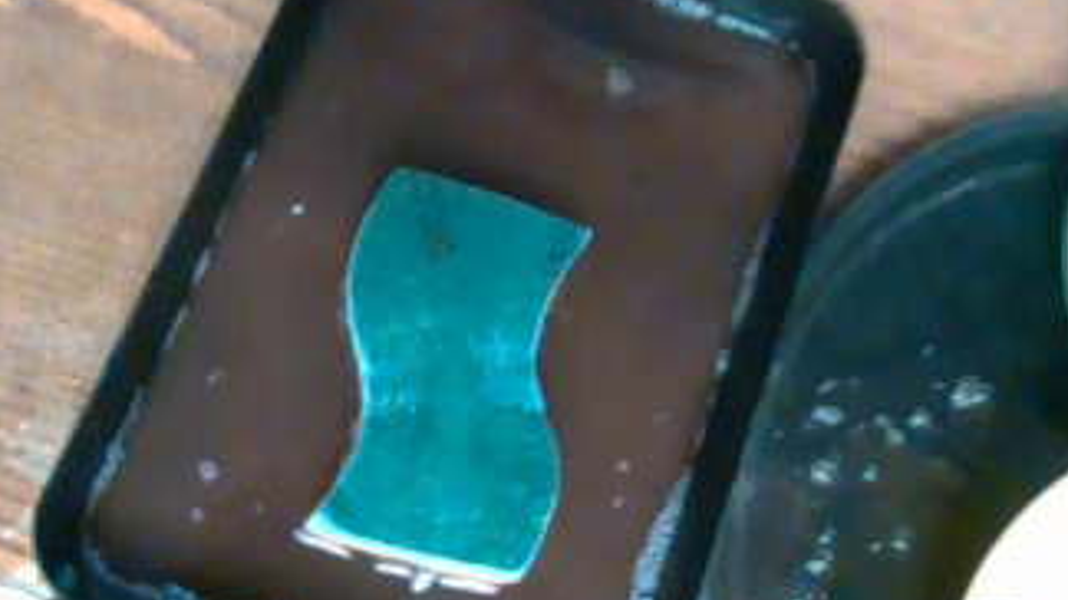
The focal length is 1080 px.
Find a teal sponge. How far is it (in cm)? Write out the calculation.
Position in the image: (446, 370)
Opposite edges: (421, 568), (484, 191)
Span in pixels = sqrt((484 - 421)^2 + (568 - 191)^2) = 382 px
Physical span ≈ 12.4 cm
Depth = focal length * physical span / span in pixels = 1080 * 12.4 / 382 = 35.1 cm
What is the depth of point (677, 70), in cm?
38.7
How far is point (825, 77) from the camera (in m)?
0.40
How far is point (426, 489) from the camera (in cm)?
34.0
